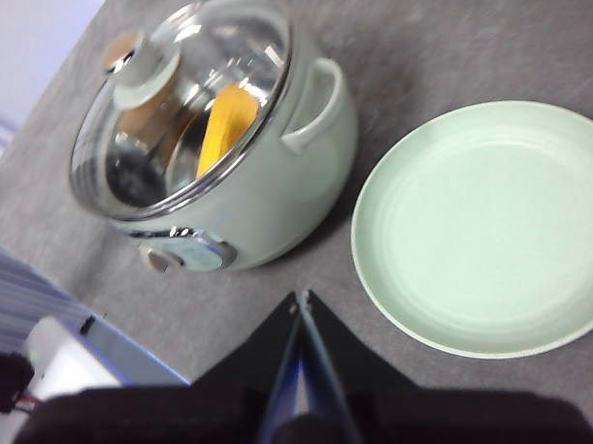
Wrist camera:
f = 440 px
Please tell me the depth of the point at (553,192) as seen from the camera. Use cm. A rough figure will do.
32cm or so.

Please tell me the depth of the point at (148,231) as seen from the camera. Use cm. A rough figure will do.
34cm or so.

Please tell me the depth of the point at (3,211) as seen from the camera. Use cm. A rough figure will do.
78cm or so.

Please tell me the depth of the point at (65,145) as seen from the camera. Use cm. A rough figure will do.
77cm or so.

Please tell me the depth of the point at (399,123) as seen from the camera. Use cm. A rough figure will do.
42cm or so.

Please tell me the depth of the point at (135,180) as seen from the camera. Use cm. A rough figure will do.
44cm or so.

